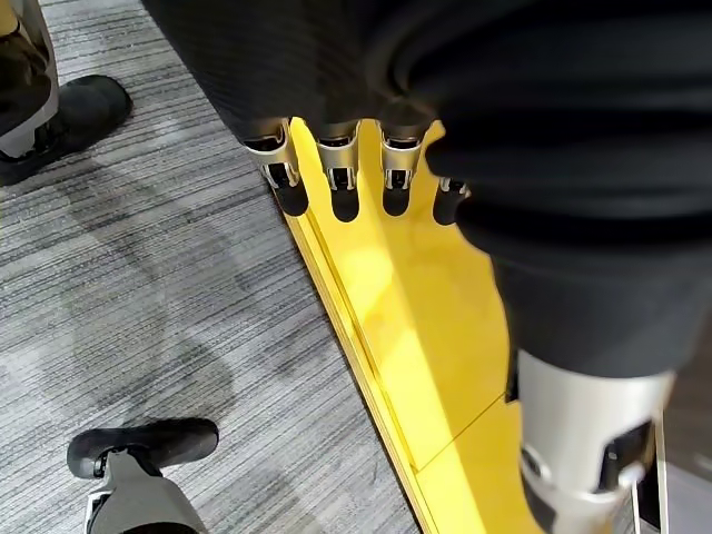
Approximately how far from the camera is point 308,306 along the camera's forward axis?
0.651 meters

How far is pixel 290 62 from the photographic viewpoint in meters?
0.069

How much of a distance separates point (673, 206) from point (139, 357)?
24.72 inches

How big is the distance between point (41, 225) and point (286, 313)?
36.1cm

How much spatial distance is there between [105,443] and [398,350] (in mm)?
438

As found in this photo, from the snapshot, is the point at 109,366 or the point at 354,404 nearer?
the point at 109,366

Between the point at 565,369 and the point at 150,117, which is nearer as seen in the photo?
the point at 565,369

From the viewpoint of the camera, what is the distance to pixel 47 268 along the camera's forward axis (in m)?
0.477

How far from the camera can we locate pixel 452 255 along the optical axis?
553 millimetres

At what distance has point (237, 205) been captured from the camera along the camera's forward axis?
583 millimetres

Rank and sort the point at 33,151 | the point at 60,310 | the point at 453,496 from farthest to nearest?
1. the point at 453,496
2. the point at 60,310
3. the point at 33,151

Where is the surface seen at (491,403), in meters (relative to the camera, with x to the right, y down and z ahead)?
(0.226, 0.205, 0.618)

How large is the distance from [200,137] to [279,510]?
663 mm

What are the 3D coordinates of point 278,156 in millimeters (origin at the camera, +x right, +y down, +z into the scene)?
(-33, -50, 134)

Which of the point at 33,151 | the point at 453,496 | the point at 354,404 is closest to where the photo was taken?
the point at 33,151

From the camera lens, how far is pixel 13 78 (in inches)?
8.70

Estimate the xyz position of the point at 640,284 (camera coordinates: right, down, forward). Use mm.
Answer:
(39, 0, 50)

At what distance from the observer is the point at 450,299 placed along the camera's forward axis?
0.557 metres

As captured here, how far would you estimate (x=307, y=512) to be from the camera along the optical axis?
67.2 centimetres

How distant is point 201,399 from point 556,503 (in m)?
0.598

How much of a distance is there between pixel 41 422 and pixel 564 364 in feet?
2.174

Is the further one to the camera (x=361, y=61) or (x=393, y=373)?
(x=393, y=373)

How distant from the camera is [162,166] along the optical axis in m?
0.533
